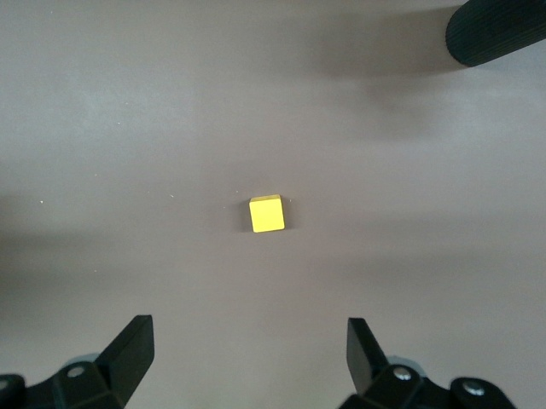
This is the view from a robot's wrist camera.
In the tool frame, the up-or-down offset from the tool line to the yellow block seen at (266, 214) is 0.2 in up.
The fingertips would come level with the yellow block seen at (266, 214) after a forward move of 14.0 in.
